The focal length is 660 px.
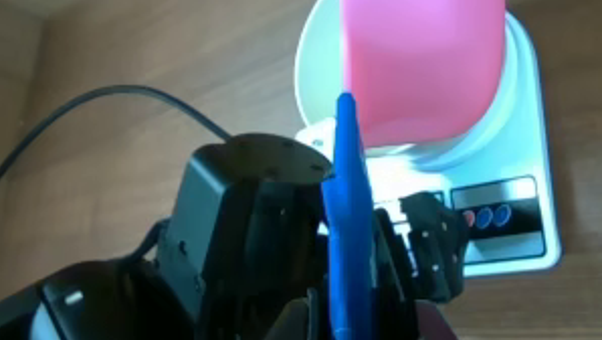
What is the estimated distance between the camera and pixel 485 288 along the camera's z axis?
1.550ft

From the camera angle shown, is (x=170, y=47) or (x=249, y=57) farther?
(x=170, y=47)

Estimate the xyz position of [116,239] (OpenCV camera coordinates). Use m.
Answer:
(-0.214, 0.079, 0.810)

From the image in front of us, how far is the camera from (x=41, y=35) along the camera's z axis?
1106mm

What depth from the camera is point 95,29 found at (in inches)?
38.56

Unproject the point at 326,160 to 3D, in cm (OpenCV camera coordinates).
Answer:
(1.4, -0.5, 34.0)

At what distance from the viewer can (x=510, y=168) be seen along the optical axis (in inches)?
17.78

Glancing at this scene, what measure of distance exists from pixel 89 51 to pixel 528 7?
68.7cm

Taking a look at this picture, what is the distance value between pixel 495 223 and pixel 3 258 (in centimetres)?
78.0

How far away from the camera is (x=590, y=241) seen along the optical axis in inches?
16.80

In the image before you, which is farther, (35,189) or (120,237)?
(35,189)

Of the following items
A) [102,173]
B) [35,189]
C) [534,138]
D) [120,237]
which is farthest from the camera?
[35,189]

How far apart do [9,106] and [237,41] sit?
0.501 meters

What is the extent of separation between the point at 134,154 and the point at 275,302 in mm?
529

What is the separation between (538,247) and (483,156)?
75mm

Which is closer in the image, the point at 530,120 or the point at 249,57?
the point at 530,120

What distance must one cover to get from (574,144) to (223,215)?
273 mm

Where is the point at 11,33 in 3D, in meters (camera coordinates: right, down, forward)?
(-0.459, -0.220, 1.073)

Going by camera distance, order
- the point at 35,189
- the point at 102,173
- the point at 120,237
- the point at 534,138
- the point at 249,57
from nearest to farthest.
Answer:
the point at 534,138, the point at 249,57, the point at 120,237, the point at 102,173, the point at 35,189

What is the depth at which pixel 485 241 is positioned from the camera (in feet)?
1.509

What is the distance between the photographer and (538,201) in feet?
1.427

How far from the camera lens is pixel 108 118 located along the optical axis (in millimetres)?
891

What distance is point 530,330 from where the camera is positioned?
44.4 centimetres
